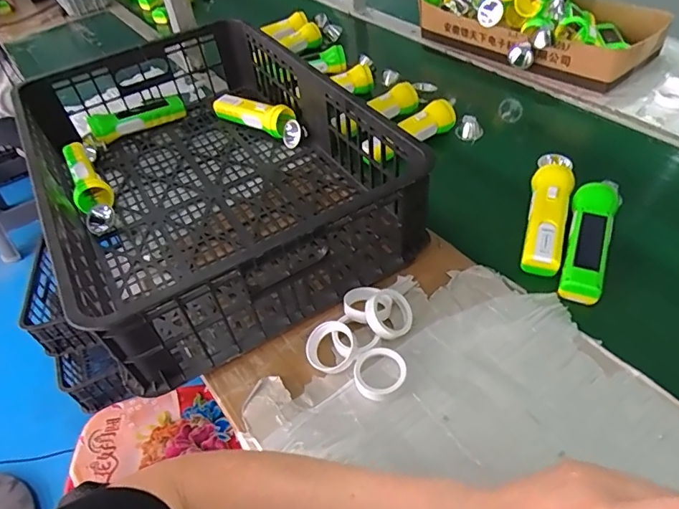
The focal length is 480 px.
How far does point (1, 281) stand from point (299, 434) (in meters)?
1.182

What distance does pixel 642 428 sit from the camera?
420mm

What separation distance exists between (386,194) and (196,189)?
31.6cm

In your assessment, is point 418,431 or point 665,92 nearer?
point 418,431

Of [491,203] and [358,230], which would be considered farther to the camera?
[491,203]

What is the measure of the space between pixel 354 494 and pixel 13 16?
34.03 inches

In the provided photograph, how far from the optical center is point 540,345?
48.2cm

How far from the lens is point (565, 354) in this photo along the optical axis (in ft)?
1.556

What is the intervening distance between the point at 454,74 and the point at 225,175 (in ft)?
1.623

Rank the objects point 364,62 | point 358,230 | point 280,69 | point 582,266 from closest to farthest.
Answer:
point 582,266, point 358,230, point 280,69, point 364,62

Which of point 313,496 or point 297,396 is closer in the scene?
point 313,496

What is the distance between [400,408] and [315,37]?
2.349ft

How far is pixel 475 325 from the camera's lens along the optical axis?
19.94 inches

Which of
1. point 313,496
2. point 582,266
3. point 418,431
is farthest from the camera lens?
point 582,266

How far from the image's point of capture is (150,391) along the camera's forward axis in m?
0.465

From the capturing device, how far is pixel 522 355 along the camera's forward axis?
0.479 metres

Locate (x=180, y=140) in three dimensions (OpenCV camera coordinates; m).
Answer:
(-0.245, -0.175, 0.734)

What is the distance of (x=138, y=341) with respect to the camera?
416 millimetres

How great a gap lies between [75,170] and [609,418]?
65.8cm

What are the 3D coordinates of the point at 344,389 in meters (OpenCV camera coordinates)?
(0.005, 0.134, 0.470)

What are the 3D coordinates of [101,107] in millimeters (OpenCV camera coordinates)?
(-344, -213, 688)

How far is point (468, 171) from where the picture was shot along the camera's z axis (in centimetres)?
79.3

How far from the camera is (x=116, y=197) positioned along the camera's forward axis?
641mm
